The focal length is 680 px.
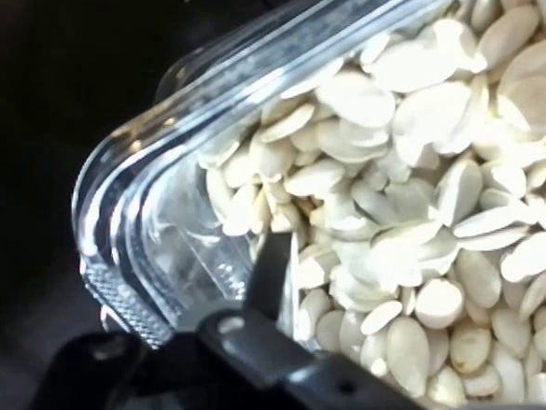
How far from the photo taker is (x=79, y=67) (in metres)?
0.209

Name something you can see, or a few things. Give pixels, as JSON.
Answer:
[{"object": "clear container", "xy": [312, 43]}]

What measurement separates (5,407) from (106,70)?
5.54 inches

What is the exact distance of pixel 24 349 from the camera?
0.259 m

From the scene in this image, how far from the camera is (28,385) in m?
0.267

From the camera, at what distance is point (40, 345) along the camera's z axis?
0.847 ft

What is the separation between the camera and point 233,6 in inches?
7.78

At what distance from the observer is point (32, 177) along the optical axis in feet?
0.744

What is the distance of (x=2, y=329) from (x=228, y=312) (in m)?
0.163

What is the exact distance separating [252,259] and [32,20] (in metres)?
0.093

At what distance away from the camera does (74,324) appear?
254mm

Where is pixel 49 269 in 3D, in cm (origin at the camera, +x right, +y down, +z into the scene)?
(-7.4, 2.1, 24.3)

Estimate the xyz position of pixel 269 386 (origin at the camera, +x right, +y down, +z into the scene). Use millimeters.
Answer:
(0, 25, 96)

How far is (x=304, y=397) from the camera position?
0.090 m
